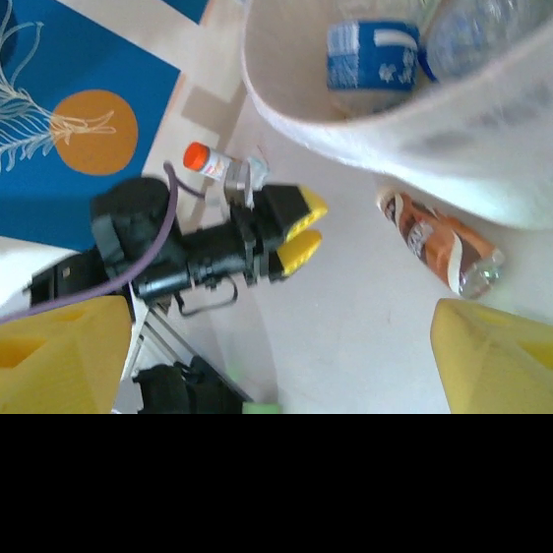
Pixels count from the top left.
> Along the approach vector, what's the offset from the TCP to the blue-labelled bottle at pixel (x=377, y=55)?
Still 0.19 m.
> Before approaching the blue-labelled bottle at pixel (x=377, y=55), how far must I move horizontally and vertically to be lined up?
Move 0.06 m right and 0.03 m up.
